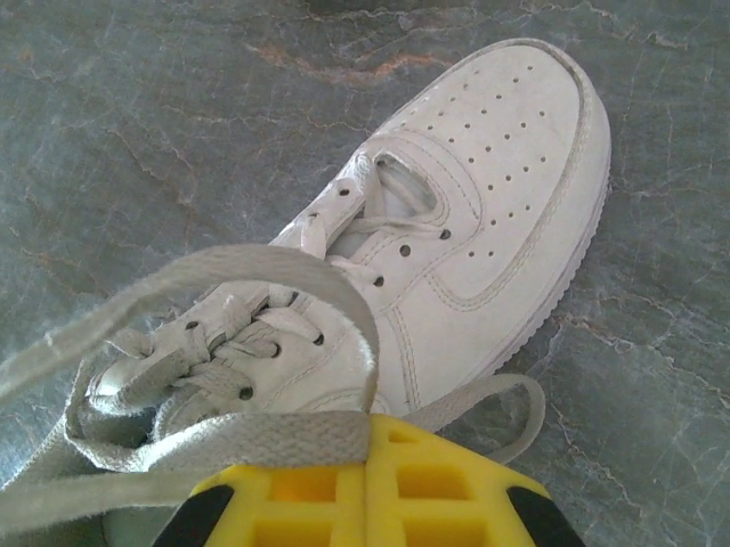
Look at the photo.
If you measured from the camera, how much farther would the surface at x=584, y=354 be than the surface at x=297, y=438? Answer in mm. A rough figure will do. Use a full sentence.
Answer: Behind the surface at x=297, y=438, at a greater camera distance, sits the surface at x=584, y=354, by 107 millimeters.
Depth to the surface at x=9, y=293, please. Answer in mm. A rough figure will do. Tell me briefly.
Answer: The surface at x=9, y=293 sits 312 millimeters from the camera.
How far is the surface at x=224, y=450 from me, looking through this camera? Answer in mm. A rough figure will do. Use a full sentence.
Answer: The camera is separated from the surface at x=224, y=450 by 76 millimeters.
